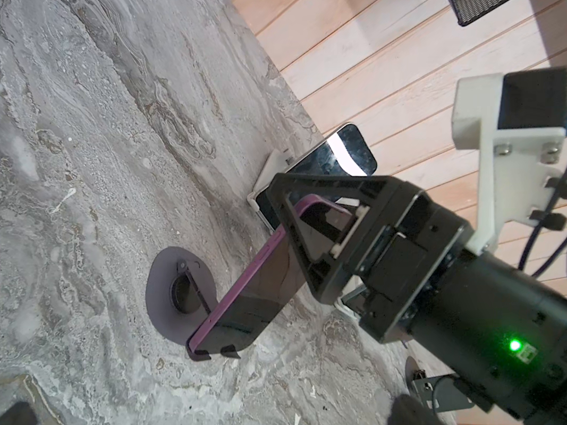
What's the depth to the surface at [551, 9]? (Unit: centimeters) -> 57.4 cm
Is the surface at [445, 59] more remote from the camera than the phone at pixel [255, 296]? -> yes
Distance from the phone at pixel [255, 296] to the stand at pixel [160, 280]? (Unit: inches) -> 3.8 in
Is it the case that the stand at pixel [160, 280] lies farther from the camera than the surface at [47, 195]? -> yes
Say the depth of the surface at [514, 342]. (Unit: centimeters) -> 18.1 cm
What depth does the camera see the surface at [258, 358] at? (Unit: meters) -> 0.383 m
